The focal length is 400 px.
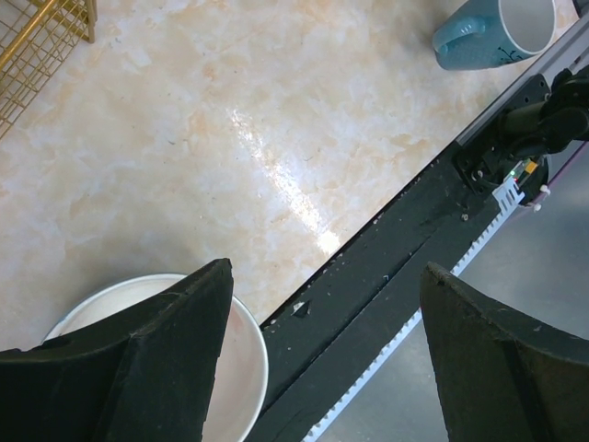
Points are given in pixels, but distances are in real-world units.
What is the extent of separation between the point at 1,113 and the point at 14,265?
0.11 meters

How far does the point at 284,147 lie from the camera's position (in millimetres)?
383

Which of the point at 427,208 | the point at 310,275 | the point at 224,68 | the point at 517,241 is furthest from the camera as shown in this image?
the point at 517,241

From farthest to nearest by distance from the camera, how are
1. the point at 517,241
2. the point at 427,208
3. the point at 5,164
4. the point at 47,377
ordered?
the point at 517,241, the point at 427,208, the point at 5,164, the point at 47,377

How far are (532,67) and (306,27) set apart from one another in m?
0.34

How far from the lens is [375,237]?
42.5 centimetres

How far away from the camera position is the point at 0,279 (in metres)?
0.30

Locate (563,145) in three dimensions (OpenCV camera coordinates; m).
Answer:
(0.290, -0.081, 0.406)

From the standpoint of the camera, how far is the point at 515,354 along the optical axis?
0.235 feet

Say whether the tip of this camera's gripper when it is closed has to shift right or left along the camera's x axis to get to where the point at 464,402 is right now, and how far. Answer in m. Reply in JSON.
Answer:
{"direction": "right", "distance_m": 0.033}

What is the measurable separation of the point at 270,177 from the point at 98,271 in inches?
6.45

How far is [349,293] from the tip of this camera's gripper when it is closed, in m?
0.27

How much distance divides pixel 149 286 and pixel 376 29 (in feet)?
1.12

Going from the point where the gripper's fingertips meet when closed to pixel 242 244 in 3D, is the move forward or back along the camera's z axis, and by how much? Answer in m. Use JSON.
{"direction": "forward", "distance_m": 0.222}

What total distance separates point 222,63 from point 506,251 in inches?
16.21

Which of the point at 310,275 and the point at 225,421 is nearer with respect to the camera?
the point at 225,421

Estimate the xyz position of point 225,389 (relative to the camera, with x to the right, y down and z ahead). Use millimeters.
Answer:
(-56, 139, 331)

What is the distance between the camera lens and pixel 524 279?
20.22 inches

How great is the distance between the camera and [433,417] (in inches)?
18.05

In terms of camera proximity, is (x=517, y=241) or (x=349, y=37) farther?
(x=517, y=241)

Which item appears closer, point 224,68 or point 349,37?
point 224,68

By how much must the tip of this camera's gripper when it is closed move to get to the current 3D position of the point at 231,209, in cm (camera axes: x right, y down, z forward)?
(-6.7, -3.0, 21.7)

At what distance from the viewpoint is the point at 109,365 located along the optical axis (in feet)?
0.23

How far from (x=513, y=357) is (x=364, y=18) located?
41.7cm

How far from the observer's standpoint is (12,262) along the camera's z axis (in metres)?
0.30

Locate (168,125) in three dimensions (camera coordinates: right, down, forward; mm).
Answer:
(-106, -80, 343)

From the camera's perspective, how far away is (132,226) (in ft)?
1.10
